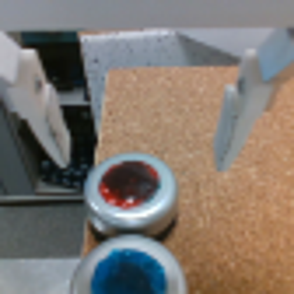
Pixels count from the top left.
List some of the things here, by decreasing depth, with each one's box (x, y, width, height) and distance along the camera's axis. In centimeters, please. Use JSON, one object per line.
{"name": "silver blue-topped jar", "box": [84, 154, 94, 80], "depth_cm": 25.7}
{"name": "silver blue-topped jar", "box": [70, 234, 119, 60], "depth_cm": 21.2}

